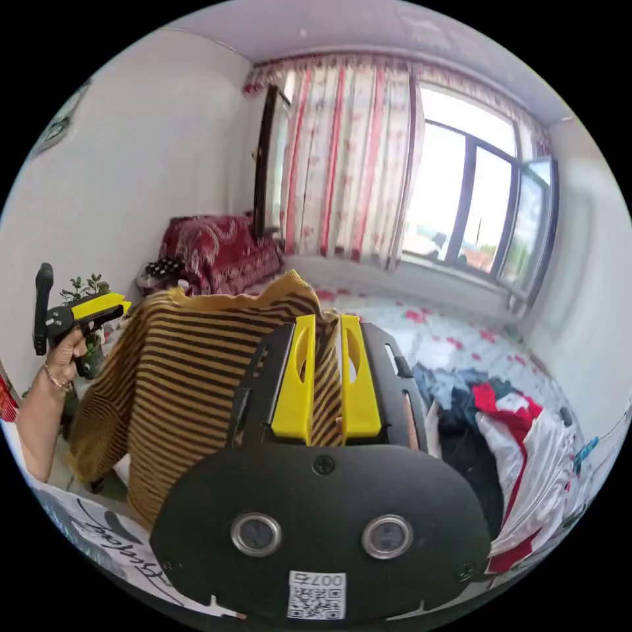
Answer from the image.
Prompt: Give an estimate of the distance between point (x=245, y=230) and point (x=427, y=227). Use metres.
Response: approx 1.932 metres

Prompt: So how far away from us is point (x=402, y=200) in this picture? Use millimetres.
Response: It's roughly 1536 millimetres from the lens.

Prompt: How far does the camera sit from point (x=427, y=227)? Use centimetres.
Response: Its depth is about 165.5 centimetres.

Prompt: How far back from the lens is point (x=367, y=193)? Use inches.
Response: I'd say 63.2 inches.

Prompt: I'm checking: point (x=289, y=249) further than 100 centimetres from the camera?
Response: Yes

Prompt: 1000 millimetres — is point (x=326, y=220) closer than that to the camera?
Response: No

